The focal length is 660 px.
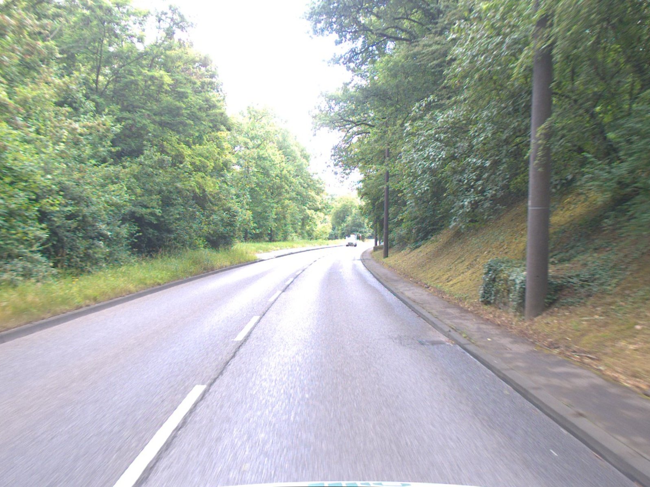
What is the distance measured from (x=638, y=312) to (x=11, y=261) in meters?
11.5

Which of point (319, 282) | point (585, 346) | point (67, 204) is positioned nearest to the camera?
point (585, 346)

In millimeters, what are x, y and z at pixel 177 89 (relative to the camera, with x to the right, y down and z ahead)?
(-5827, -5796, 25877)

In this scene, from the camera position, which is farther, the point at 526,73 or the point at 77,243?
the point at 77,243

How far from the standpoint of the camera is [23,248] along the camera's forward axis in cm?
1326

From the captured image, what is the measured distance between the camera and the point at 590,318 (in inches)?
378

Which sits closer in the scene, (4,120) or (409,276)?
(4,120)

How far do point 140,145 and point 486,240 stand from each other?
1410 centimetres

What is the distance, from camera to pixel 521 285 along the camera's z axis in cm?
1129

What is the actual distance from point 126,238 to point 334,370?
1445 centimetres

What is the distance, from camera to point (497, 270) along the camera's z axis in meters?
13.1

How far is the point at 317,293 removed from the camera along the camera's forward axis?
744 inches

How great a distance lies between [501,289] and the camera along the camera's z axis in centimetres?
1285

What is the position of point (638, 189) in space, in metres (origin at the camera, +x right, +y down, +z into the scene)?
(4.28, -0.71, 8.97)

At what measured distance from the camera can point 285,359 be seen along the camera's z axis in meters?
8.44

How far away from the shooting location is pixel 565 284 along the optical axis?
11168 millimetres

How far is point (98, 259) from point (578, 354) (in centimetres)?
1335

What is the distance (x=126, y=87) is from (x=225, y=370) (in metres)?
17.8

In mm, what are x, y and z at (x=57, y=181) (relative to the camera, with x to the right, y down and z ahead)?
(-6183, -1358, 15123)

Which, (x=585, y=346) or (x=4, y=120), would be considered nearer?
(x=585, y=346)

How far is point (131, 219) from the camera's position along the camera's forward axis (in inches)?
853

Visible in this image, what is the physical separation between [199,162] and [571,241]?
19.4 meters

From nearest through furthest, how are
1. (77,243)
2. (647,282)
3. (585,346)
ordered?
(585,346), (647,282), (77,243)
